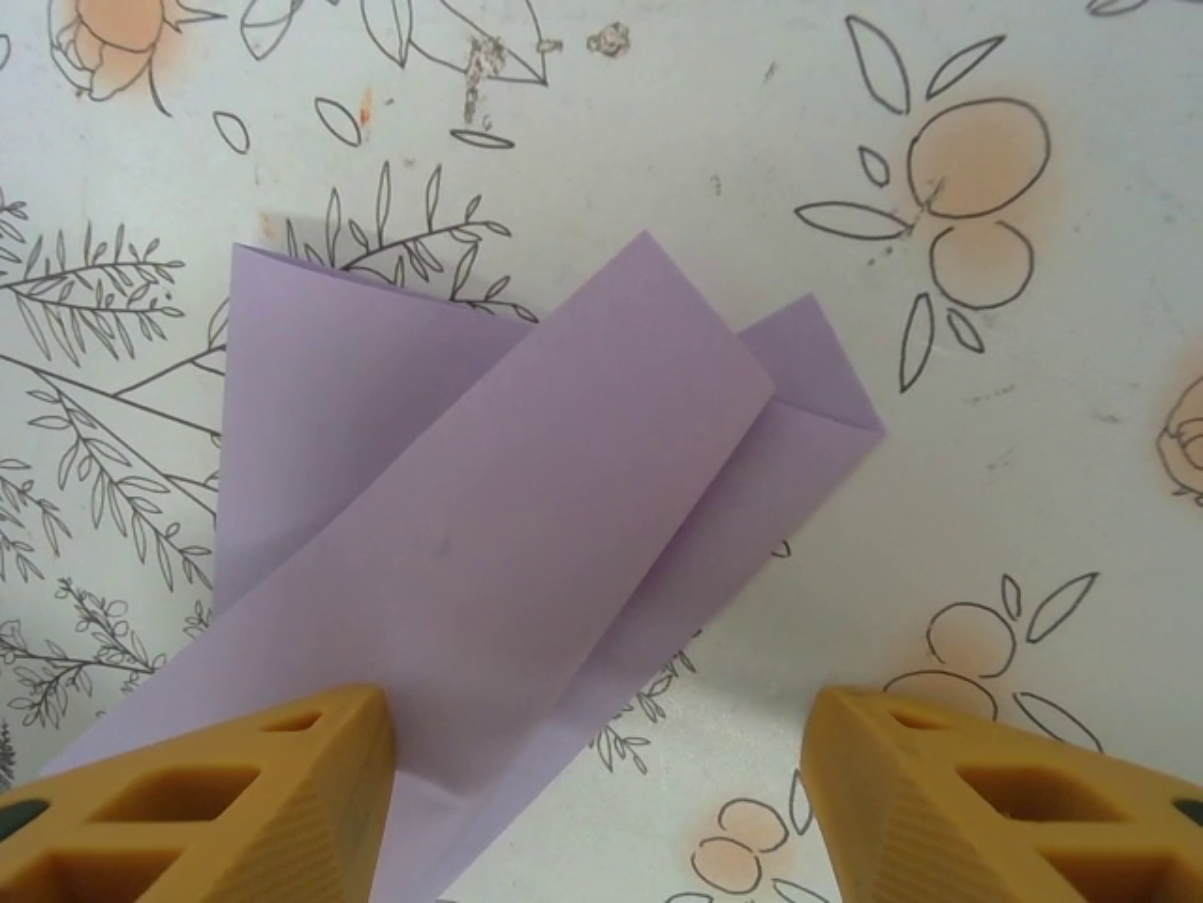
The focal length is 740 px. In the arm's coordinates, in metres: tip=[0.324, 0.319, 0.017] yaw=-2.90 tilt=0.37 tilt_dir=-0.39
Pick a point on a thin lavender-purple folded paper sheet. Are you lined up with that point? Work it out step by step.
Thin lavender-purple folded paper sheet: at (491, 546)
Where the gripper would land: (618, 700)
Offset right in the image ≈ -0.013 m
Offset up in the image ≈ 0.024 m
Image right, in the arm's axes = (cos(yaw), sin(yaw)) = (cos(-2.90), sin(-2.90)) = (-0.971, -0.239)
Image up, in the arm's axes = (-sin(yaw), cos(yaw)) = (0.239, -0.971)
Move = offset right * image right + offset up * image up = -0.013 * (-0.971, -0.239) + 0.024 * (0.239, -0.971) = (0.018, -0.020) m
Target = tip + move = (0.324, 0.319) + (0.018, -0.020) = (0.342, 0.299) m
Length of the move = sqrt(0.018^2 + (-0.020)^2) = 0.027 m
Lined up (within 0.02 m)? 0.027 >= 0.02, so no
